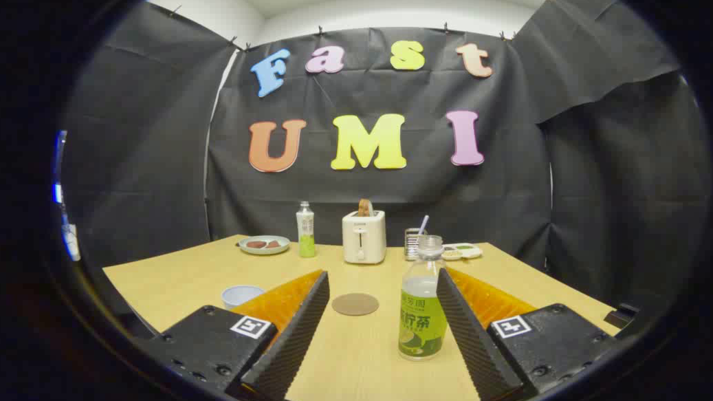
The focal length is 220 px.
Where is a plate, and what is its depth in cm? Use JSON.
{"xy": [264, 244], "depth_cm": 72.0}
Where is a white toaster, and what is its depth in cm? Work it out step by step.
Position in the image: (364, 236)
Opposite edges: (343, 238), (385, 236)
Size in pixels = √((385 − 343)² + (238 − 236)²) = 42 px
Real size ≈ 13.2 cm
Depth = focal length × real size / size in pixels = 220 × 13.2 / 42 = 69.1 cm
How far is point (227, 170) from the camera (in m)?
0.935
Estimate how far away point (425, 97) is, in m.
0.979
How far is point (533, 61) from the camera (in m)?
0.788
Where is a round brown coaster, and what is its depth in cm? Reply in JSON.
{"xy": [355, 304], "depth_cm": 37.3}
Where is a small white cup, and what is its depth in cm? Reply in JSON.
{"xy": [241, 296], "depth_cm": 26.4}
